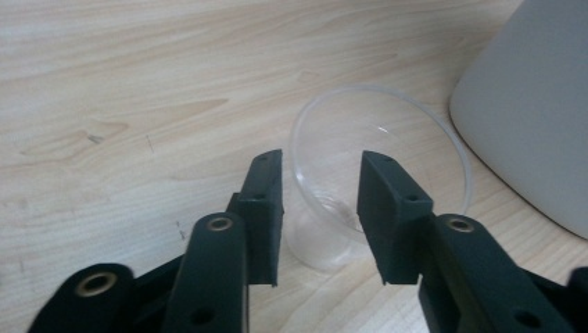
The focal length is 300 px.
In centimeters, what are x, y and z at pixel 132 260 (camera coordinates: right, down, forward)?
(-8.8, 5.2, 16.5)

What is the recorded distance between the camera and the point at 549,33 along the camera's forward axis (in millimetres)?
179

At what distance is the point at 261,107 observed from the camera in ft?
0.763

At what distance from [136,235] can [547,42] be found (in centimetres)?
27.0

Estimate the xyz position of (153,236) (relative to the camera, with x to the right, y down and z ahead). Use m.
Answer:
(-0.080, 0.041, 0.173)

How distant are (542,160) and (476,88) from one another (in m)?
0.070

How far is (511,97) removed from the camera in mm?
209

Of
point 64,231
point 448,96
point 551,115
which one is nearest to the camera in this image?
point 64,231

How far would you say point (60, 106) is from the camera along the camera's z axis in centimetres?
20.3

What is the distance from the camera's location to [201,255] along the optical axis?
63 millimetres

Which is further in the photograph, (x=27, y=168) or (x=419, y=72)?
(x=419, y=72)

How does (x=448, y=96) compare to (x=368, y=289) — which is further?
(x=448, y=96)

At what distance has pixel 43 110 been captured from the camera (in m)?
0.200

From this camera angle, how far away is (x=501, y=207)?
0.741ft

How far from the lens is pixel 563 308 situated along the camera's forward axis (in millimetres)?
61

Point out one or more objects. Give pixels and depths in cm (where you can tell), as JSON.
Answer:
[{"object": "clear plastic cup", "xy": [375, 139]}, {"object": "bin wall", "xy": [533, 118], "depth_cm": 20.1}]

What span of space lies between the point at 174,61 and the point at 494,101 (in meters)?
0.248

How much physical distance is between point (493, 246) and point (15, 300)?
0.667 ft
